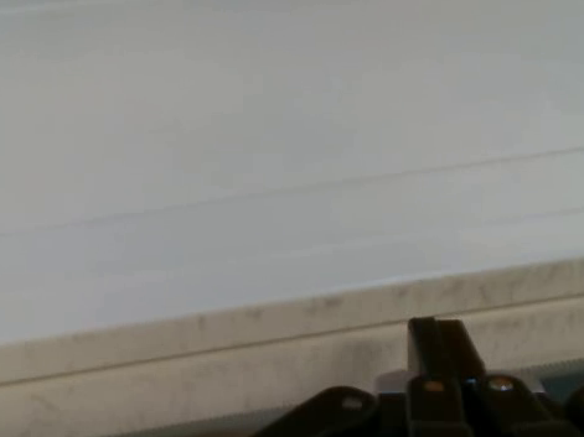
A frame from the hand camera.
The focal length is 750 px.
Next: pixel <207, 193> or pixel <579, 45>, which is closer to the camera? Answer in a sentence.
The nearer to the camera, of pixel <207, 193> and pixel <579, 45>, is pixel <207, 193>.
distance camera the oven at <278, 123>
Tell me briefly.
The oven at <278, 123> sits 30.7 cm from the camera.
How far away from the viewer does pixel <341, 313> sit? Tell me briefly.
The camera's distance to pixel <341, 313> comes out to 22.8 cm.
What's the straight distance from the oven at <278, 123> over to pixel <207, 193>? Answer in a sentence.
The straight-line distance between the oven at <278, 123> and pixel <207, 193> is 5.3 cm.
